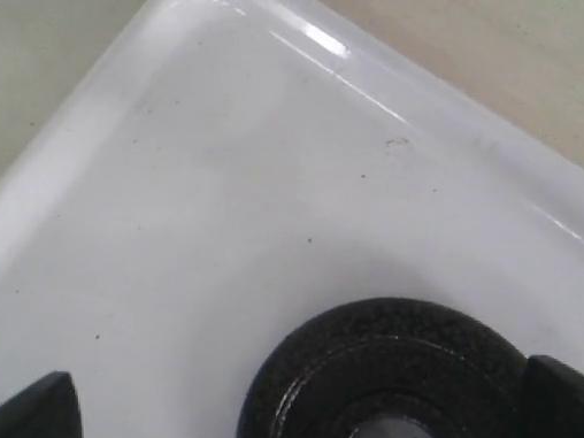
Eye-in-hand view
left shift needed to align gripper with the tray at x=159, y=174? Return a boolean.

True

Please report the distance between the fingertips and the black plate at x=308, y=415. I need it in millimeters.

Around 43 millimeters.

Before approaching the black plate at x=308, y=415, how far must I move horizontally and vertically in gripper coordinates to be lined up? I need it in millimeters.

3 millimeters to the right / 26 millimeters down.

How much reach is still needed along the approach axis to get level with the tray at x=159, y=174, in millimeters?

Around 98 millimeters.

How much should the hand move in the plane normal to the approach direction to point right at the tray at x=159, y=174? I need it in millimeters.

48 millimeters to the left / 29 millimeters up.

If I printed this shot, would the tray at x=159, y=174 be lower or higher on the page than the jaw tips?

Higher.

